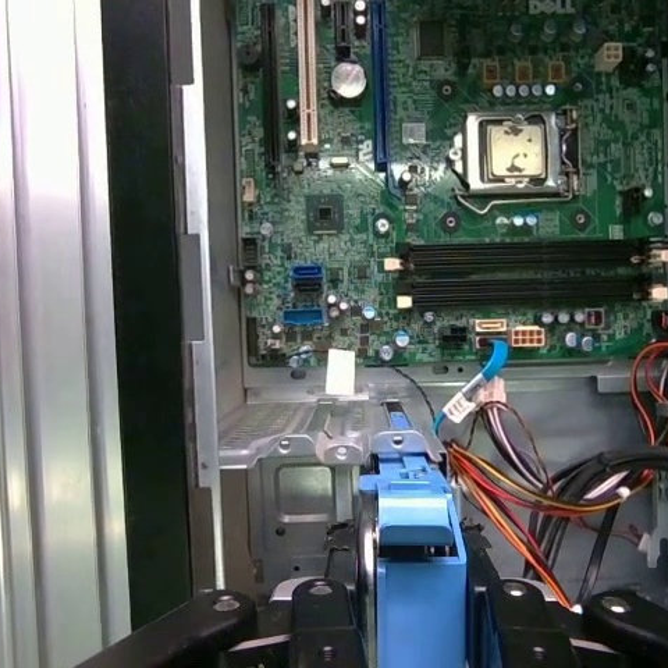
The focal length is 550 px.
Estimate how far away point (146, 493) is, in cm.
16.2
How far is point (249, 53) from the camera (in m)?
0.31
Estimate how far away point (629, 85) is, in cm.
31.9
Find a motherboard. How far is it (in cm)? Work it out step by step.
Pixel: (454, 159)
Opposite edges: (239, 183), (665, 180)
Apparent size = √((665 − 239)² + (183 − 180)²) = 426 px
Actual size ≈ 24.9 cm
Depth = focal length × actual size / apparent size = 550 × 24.9 / 426 = 32.1 cm
